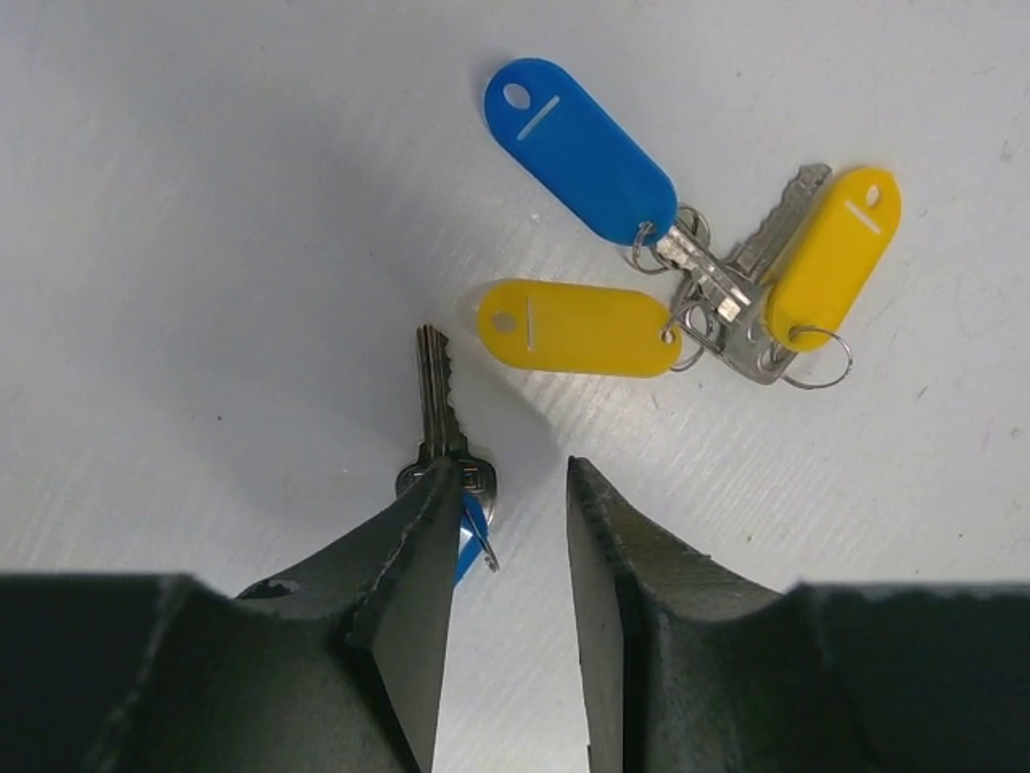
physical length of the blue tag @ x=541, y=116: 0.048 m
the blue tag @ x=541, y=116 distance to camera: 0.128 m
longest side of the yellow-tagged key @ x=538, y=326: 0.049 m
depth at the yellow-tagged key @ x=538, y=326: 0.141 m
breadth of the blue tag @ x=541, y=116: 0.019 m
